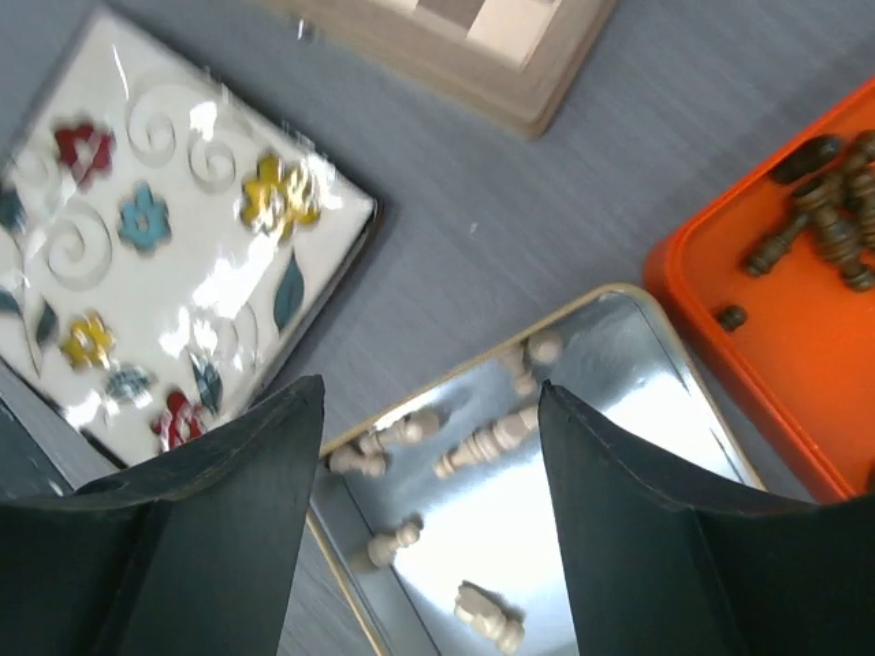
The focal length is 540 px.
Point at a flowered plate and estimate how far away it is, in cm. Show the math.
Pixel: (174, 235)
Edges: (43, 394), (245, 106)
Size in the image = √((245 − 43)² + (394 − 106)²) = 352 px
Actual size ≈ 20.6 cm
Distance from the camera = focal length × actual size / size in the image = 540 × 20.6 / 352 = 31.6 cm
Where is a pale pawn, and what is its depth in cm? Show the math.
Pixel: (506, 433)
Edges: (481, 429), (496, 458)
Size in the image = √((496 − 481)² + (458 − 429)²) = 33 px
Actual size ≈ 1.6 cm
Distance from the camera = focal length × actual size / size in the image = 540 × 1.6 / 33 = 26.2 cm
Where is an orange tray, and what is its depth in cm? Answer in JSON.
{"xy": [797, 368], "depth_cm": 25.5}
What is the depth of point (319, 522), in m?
0.249
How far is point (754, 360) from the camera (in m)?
0.258
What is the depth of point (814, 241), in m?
0.251
